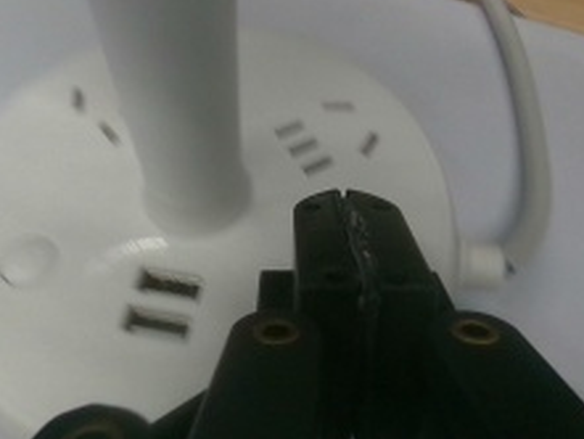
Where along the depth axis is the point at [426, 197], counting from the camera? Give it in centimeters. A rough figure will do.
about 13 centimeters

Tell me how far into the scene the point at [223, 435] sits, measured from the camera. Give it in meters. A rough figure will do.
about 0.06 meters

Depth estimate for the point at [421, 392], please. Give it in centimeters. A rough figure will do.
about 8 centimeters

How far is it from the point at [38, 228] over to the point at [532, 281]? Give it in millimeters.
about 125 millimeters

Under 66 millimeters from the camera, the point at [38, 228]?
no

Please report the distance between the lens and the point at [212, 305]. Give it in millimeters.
about 117 millimeters

